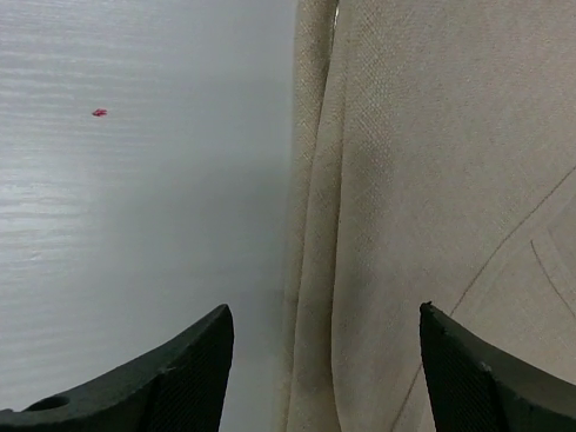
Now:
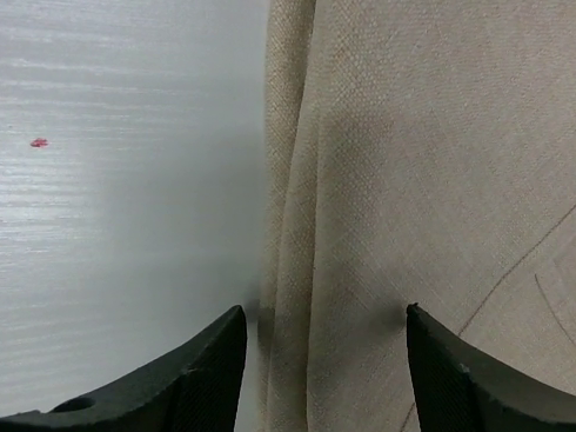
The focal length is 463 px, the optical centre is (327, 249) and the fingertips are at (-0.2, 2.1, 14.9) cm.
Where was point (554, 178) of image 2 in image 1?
[546, 150]
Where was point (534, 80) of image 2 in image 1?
[527, 60]
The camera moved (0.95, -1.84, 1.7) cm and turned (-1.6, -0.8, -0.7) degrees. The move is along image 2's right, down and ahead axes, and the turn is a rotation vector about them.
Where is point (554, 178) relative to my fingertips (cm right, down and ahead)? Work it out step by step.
In image 1: (546, 150)
Lens distortion: small
Corrected for the turn = (546, 150) rotated by (1.6, 0.8, 0.7) degrees = (557, 138)
Parallax in y = 138 - 178 = -40 px
Pixels from centre = 138 - 249 = -111 px
Depth = (focal length · move down - pixels from centre · move ahead) / parallax = (463 · (-1.84) - (-111) · 1.7) / (-40) = (-851.92 - (-188.7)) / (-40) = -663.22 / (-40) = 16.6 cm
Right of the camera = (x - centre x) · depth / focal length = (554 - 327) · 16.6 / 463 = 8.1 cm
Down from the camera = (y - centre y) · depth / focal length = (178 - 249) · 16.6 / 463 = -2.5 cm
From the fingertips = (right, down, depth) - fingertips = (8.1, -2.5, 16.6) - (-0.2, 2.1, 14.9) = (8.3, -4.6, 1.7) cm
Is that point where the fingertips would close? no
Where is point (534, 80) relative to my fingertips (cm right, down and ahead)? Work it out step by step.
In image 1: (527, 60)
Lens distortion: small
Corrected for the turn = (527, 60) rotated by (1.6, 0.8, 0.7) degrees = (540, 46)
Parallax in y = 46 - 80 = -34 px
Pixels from centre = 46 - 249 = -203 px
Depth = (focal length · move down - pixels from centre · move ahead) / parallax = (463 · (-1.84) - (-203) · 1.7) / (-34) = (-851.92 - (-345.1)) / (-34) = -506.82 / (-34) = 14.9 cm
Right of the camera = (x - centre x) · depth / focal length = (534 - 327) · 14.9 / 463 = 6.7 cm
Down from the camera = (y - centre y) · depth / focal length = (80 - 249) · 14.9 / 463 = -5.4 cm
From the fingertips = (right, down, depth) - fingertips = (6.7, -5.4, 14.9) - (-0.2, 2.1, 14.9) = (6.9, -7.5, 0.0) cm
Is that point where the fingertips would close? no
